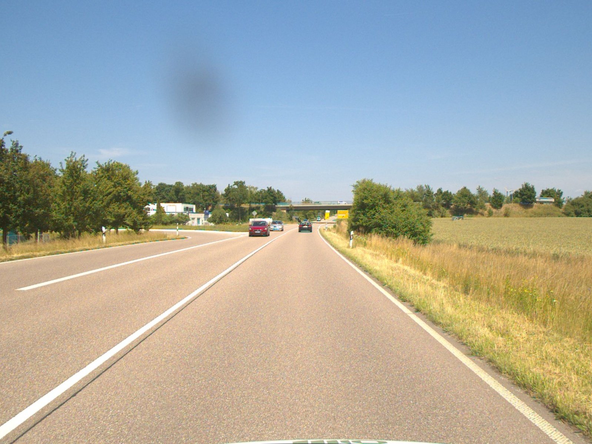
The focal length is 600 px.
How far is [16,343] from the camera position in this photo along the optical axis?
290 inches

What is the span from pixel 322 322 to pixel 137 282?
22.2ft

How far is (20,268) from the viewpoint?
17880 millimetres

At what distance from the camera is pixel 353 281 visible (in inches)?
588

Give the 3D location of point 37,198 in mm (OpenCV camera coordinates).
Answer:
(-13726, -1197, 32089)

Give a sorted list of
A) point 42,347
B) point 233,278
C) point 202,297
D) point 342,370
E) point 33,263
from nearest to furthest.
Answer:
1. point 342,370
2. point 42,347
3. point 202,297
4. point 233,278
5. point 33,263

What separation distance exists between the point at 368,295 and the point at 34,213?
25.1 meters

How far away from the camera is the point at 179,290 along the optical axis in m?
12.8

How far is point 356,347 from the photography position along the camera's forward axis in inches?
287

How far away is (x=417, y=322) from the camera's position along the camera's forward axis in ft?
29.9

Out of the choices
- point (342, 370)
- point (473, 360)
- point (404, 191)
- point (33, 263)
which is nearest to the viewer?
point (342, 370)

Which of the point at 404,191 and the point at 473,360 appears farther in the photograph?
the point at 404,191

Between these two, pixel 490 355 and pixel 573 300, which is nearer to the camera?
pixel 490 355

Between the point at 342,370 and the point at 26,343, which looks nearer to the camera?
the point at 342,370

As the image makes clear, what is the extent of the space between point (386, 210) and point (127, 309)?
1760 inches

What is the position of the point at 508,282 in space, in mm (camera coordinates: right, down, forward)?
(4838, 1305, 13537)

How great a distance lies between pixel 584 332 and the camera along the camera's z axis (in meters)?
9.35

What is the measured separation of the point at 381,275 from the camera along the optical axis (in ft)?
51.6

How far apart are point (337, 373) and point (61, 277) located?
11.2m

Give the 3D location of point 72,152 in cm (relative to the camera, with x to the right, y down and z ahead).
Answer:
(-1561, -464, 4203)

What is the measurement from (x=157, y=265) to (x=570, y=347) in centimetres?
1445

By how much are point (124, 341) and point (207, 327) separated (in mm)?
1344

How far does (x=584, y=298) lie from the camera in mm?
9807
